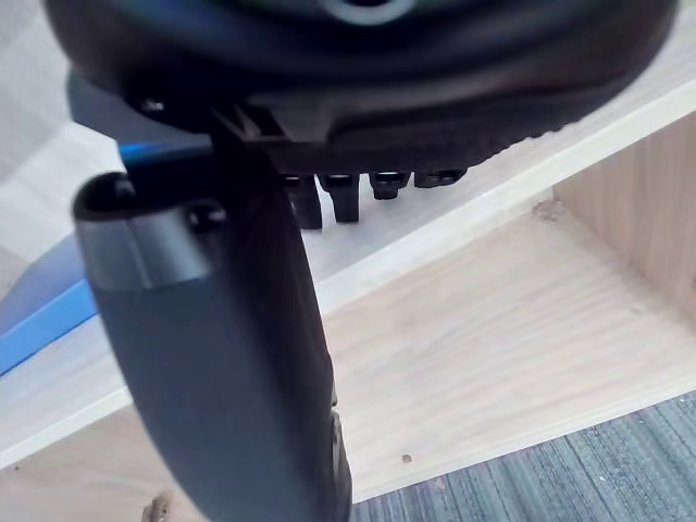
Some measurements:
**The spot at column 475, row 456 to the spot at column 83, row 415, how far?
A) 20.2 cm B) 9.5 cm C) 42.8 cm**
C

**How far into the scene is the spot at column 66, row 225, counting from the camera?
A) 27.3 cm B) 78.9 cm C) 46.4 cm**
C

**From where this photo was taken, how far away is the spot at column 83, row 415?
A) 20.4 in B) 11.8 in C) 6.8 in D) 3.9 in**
C

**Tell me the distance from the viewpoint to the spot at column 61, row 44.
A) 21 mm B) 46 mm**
B

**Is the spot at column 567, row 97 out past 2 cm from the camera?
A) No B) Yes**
B

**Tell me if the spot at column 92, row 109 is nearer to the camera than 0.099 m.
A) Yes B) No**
A

